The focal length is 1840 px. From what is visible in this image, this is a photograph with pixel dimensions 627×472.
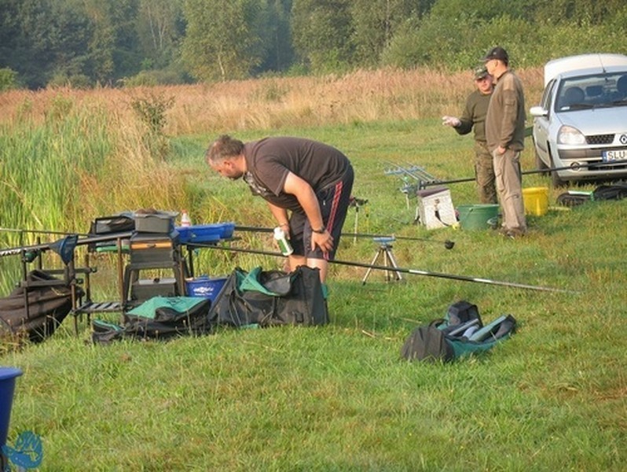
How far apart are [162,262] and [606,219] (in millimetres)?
6877

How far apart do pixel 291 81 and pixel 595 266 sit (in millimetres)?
38457

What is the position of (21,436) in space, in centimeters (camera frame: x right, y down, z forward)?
(-104, 72, 659)

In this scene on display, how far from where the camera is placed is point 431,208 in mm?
19140

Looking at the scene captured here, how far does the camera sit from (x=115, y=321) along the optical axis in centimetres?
1386

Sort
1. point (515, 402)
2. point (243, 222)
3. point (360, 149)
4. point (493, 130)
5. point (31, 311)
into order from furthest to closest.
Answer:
1. point (360, 149)
2. point (243, 222)
3. point (493, 130)
4. point (31, 311)
5. point (515, 402)

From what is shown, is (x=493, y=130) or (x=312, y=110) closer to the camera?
(x=493, y=130)

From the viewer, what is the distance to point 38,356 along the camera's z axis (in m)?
12.1

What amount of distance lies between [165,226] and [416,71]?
37.8 m

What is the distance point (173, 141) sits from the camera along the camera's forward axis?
36.0 meters

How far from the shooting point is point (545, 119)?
24.1m

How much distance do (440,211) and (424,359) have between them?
8.75 meters

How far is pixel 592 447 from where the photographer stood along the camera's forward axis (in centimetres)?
807

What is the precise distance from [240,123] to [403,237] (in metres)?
27.1

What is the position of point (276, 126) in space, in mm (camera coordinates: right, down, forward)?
(-889, -2610, 43852)

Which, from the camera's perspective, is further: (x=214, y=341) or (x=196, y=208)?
(x=196, y=208)

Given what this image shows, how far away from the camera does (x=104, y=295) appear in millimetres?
17957

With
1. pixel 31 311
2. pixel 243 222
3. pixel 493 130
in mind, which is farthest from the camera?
pixel 243 222

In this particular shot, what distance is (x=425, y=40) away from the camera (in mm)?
67734

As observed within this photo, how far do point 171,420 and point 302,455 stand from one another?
112 centimetres

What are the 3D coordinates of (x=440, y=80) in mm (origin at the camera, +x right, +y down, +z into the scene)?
(3189, -3900, 46286)

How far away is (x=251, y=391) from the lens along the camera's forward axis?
32.0 feet

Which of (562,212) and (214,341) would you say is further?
(562,212)
